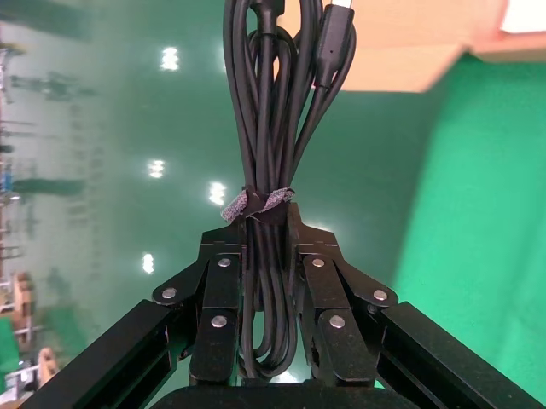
The camera is separated from the surface at (415, 66) by 398 mm.
The nearer to the camera, of the surface at (217, 35) and the surface at (286, 325), is the surface at (286, 325).
The surface at (427, 207) sits 400 mm from the camera.
A straight line from the surface at (286, 325) to the surface at (415, 66) would be 341 mm long.
The distance between the lens and the surface at (200, 209) is 689 mm.
Seen from the camera, the surface at (248, 152) lies at a depth of 149 mm.
